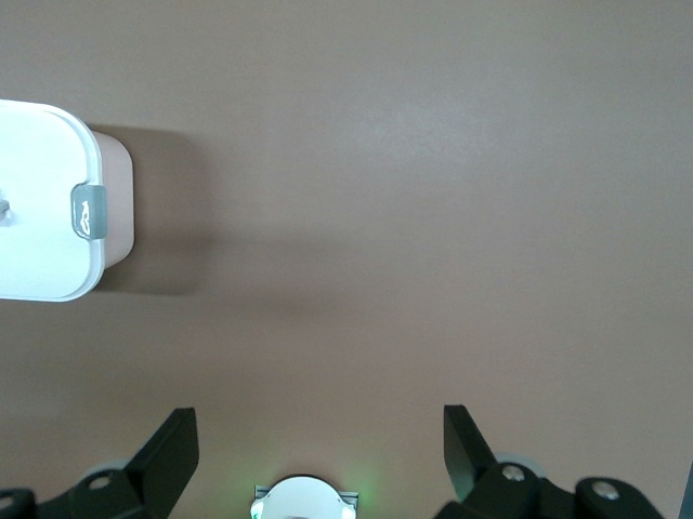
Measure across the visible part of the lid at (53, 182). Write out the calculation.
True span ≈ 23.6 cm
Opposite edges: (53, 107), (53, 301)
Span in the image = 301 − 107 = 194 px
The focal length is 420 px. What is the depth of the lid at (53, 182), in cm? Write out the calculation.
Distance from the camera = focal length × true span / span in the image = 420 × 23.6 / 194 = 51.1 cm
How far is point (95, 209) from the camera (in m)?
0.504
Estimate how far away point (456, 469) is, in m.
0.129
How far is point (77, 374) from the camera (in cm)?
70.9
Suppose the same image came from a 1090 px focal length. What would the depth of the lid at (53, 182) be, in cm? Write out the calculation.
Distance from the camera = focal length × true span / span in the image = 1090 × 23.6 / 194 = 132.6 cm
